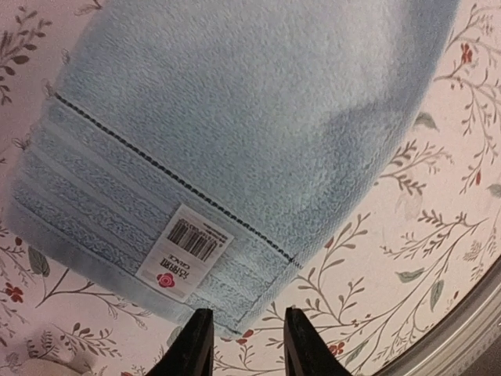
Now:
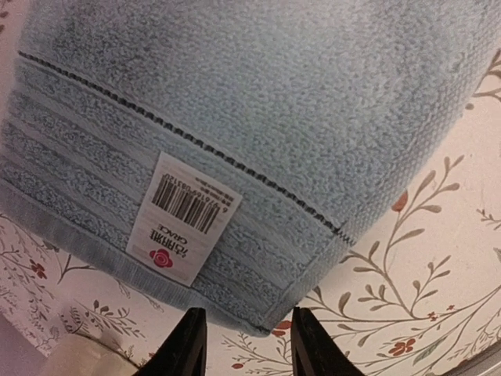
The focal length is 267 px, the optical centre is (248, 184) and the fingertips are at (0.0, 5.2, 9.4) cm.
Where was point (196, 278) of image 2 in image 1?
[189, 296]
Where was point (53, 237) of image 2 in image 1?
[69, 261]
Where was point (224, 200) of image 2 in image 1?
[221, 239]
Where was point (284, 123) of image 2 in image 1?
[265, 193]
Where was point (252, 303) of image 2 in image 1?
[230, 313]
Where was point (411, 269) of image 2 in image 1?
[337, 286]
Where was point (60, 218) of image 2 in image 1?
[78, 245]
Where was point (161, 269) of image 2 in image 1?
[163, 289]
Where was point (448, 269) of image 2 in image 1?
[362, 286]
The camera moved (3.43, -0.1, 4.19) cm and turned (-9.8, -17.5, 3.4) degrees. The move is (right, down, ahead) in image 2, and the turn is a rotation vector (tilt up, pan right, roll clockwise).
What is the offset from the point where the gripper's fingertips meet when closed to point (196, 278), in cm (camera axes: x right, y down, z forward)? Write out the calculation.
Same point in image 1: (189, 296)
Lens distortion: large, but it mostly cancels out here
Without the rotation = (189, 296) rotated by (9.8, 17.5, -3.4) degrees = (278, 245)
Parallax in x = 278 - 196 = 82 px
Pixels from centre = 278 - 248 = 30 px
Depth = (focal length · move right - pixels from centre · move ahead) / parallax = (267 · 3.43 - 30 · 4.19) / 82 = (915.81 - 125.7) / 82 = 790.11 / 82 = 9.6 cm
Right of the camera ≈ -2.0 cm
Down from the camera ≈ 3.6 cm
From the fingertips = (right, down, depth) - fingertips = (-2.0, 3.6, 9.6) - (0.0, 5.2, 9.4) = (-2.0, -1.6, 0.2) cm
Would the fingertips close on that exact spot? maybe
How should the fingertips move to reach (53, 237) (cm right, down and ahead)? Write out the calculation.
Same point in image 1: (69, 261)
Lens distortion: large, but it mostly cancels out here
Without the rotation = (69, 261) rotated by (9.8, 17.5, -3.4) degrees = (176, 213)
Parallax in x = 176 - 53 = 123 px
Pixels from centre = 176 - 248 = -72 px
Depth = (focal length · move right - pixels from centre · move ahead) / parallax = (267 · 3.43 - (-72) · 4.19) / 123 = (915.81 - (-301.68)) / 123 = 1217.49 / 123 = 9.9 cm
Right of the camera ≈ -9.0 cm
Down from the camera ≈ 2.5 cm
From the fingertips = (right, down, depth) - fingertips = (-9.0, 2.5, 9.9) - (0.0, 5.2, 9.4) = (-9.0, -2.7, 0.5) cm
Would the fingertips close on that exact spot? no
